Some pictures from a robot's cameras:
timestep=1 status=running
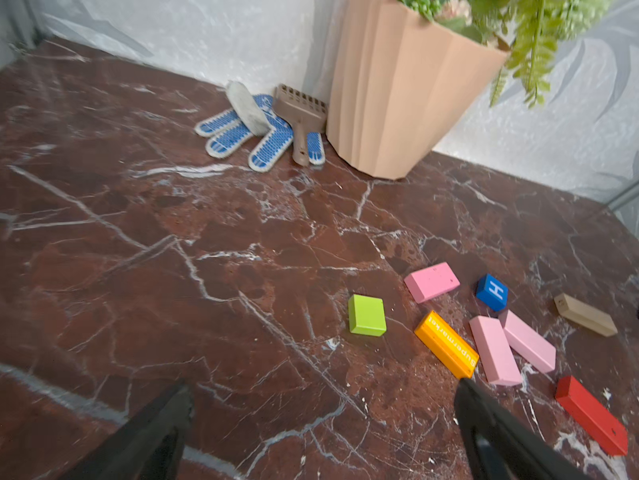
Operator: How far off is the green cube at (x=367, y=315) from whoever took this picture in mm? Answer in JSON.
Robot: {"estimate_mm": 247}
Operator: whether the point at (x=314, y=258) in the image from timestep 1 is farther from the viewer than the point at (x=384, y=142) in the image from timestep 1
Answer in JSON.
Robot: {"estimate": false}
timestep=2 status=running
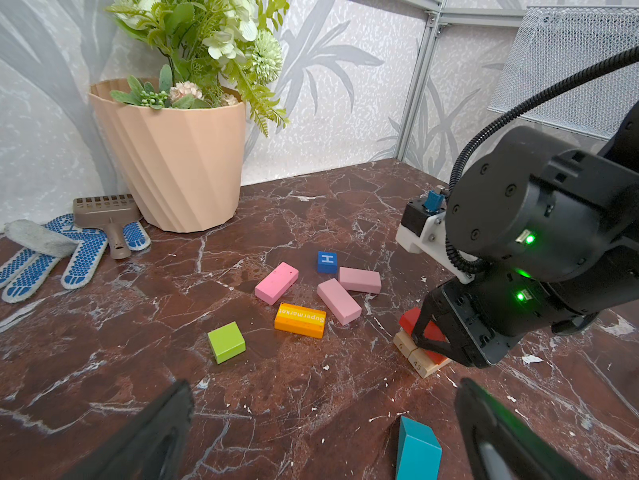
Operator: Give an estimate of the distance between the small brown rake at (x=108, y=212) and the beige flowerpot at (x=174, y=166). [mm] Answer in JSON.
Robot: {"estimate_mm": 150}
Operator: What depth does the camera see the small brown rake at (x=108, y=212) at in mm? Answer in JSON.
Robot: {"estimate_mm": 417}
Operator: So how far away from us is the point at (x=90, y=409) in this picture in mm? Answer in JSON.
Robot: {"estimate_mm": 238}
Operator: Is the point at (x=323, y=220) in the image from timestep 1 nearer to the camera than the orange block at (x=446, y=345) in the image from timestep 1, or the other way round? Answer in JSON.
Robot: {"estimate": "orange block at (x=446, y=345) in the image from timestep 1"}
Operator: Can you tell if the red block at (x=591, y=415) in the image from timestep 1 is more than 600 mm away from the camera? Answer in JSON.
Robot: {"estimate": false}
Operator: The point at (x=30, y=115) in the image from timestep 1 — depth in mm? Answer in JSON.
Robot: {"estimate_mm": 281}
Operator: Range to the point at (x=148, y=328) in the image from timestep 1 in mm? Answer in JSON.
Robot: {"estimate_mm": 202}
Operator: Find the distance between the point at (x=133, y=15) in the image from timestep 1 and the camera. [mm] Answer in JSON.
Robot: {"estimate_mm": 387}
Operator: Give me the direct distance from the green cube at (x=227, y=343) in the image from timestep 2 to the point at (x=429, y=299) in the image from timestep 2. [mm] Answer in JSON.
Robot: {"estimate_mm": 210}
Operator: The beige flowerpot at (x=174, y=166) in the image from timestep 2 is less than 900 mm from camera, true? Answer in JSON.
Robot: {"estimate": true}
